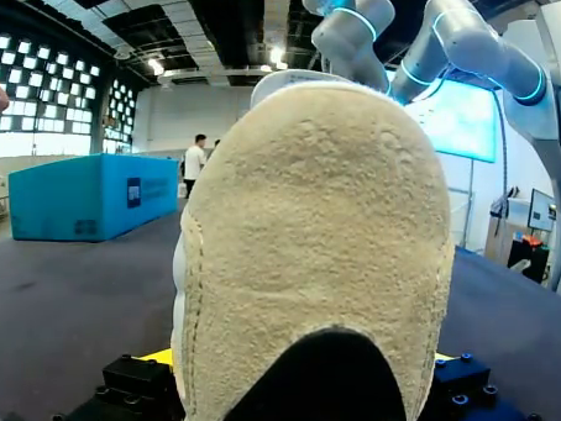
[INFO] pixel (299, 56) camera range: 5.87m.
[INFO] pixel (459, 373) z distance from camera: 0.05m.
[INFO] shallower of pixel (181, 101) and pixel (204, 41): Pixel (204, 41).
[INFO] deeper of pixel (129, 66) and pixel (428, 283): Pixel (129, 66).
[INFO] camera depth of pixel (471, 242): 2.72m.
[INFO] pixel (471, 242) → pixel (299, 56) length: 5.73m.
